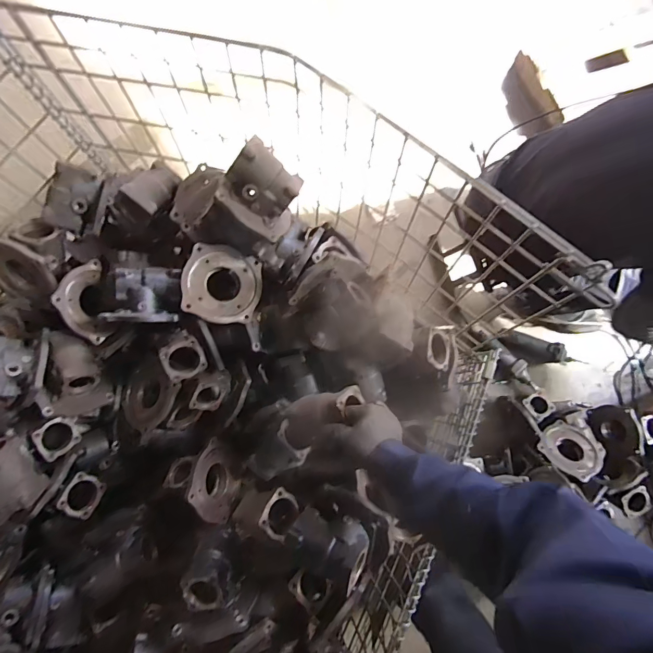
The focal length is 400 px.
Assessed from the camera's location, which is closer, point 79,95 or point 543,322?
point 79,95

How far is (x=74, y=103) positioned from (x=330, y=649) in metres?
1.18

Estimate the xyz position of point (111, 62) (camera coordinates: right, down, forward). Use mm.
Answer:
(-345, -425, 641)

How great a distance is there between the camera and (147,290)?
2.698 ft

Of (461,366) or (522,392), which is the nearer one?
(461,366)

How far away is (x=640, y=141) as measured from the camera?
80.4 cm

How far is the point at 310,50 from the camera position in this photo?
1.99 m

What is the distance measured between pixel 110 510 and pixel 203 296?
597 millimetres

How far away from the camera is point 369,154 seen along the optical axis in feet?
2.02

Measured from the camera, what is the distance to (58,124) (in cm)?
80.6

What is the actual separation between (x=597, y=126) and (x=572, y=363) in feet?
2.55

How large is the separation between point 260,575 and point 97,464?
460 millimetres

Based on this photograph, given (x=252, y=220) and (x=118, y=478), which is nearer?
(x=252, y=220)

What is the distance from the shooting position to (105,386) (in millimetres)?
942

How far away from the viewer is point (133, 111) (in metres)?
0.74

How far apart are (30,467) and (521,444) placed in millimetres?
1250

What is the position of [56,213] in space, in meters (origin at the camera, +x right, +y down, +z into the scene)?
(-0.567, -0.238, 0.837)

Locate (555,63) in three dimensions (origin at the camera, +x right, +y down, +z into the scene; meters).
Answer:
(0.996, -1.143, 1.731)

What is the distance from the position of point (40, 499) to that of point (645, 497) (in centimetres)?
152.3

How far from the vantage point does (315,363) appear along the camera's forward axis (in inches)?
35.15

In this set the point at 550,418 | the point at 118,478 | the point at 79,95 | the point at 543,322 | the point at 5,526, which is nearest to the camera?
the point at 79,95

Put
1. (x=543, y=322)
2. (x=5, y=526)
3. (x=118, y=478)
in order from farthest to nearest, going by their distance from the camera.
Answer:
1. (x=543, y=322)
2. (x=118, y=478)
3. (x=5, y=526)

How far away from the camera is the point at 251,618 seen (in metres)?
0.72
